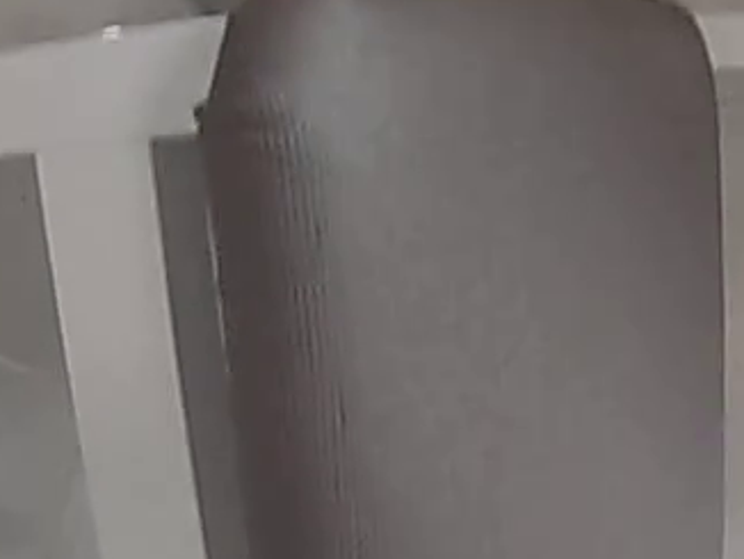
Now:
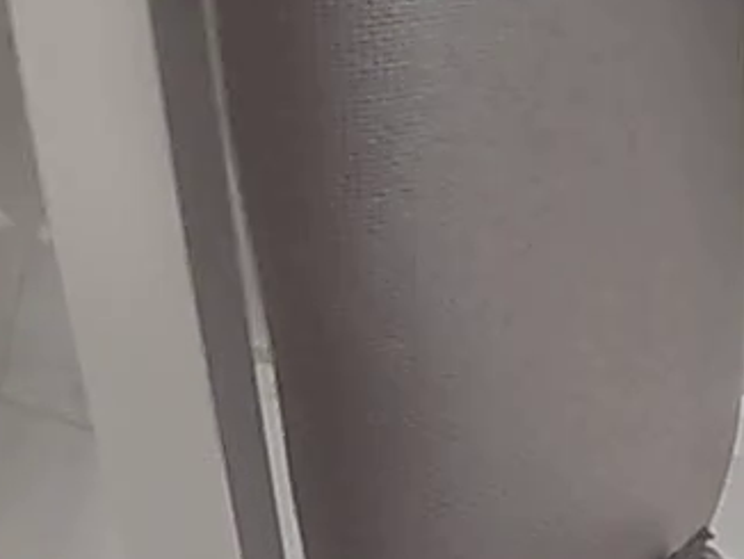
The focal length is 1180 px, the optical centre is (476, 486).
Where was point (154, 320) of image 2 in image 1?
out of view
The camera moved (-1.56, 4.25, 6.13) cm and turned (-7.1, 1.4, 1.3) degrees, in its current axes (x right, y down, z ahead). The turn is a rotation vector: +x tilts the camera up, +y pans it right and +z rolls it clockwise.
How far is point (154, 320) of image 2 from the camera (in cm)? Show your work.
In image 1: out of view, so can't triangulate
Estimated depth ≈ 25.6 cm
